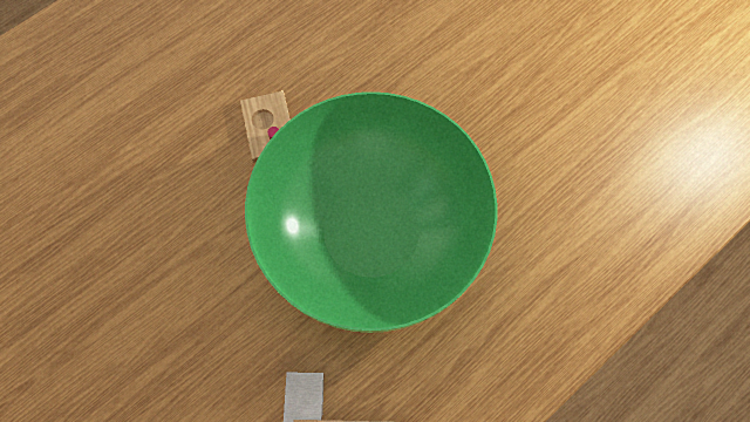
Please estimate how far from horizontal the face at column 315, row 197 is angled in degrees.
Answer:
28
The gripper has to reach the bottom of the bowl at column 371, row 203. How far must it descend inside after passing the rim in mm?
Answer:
85
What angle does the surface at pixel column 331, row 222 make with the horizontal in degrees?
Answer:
1
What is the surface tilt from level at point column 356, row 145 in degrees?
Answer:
39
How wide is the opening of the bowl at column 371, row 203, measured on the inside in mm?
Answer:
227
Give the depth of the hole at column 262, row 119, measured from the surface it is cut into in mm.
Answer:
7
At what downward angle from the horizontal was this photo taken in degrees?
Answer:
71
